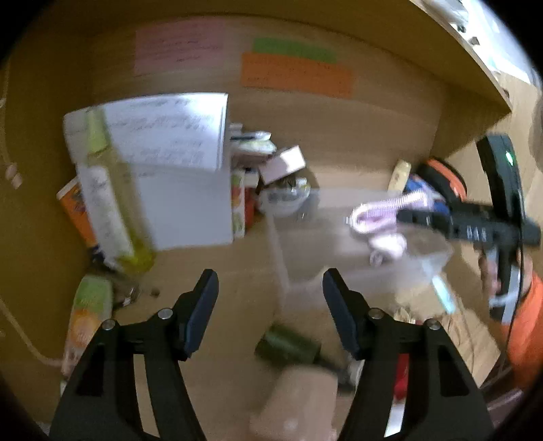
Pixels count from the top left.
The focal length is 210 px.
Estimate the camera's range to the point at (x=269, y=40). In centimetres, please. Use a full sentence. Measured from the camera, the point at (x=269, y=40) is 24.0cm away.
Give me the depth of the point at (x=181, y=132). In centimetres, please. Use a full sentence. From where the picture was taken, the point at (x=181, y=132) is about 16.2cm away.
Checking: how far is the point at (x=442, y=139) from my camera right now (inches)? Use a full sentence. Seen from the camera, the point at (x=442, y=139) lies at a depth of 15.6in.
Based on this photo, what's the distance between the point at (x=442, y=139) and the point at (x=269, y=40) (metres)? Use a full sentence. A string stretched from the point at (x=442, y=139) to the point at (x=269, y=40) would measure 0.500m.
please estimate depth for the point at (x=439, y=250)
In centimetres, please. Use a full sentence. The point at (x=439, y=250) sits 23.9cm from the camera.
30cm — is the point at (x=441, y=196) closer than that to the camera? no
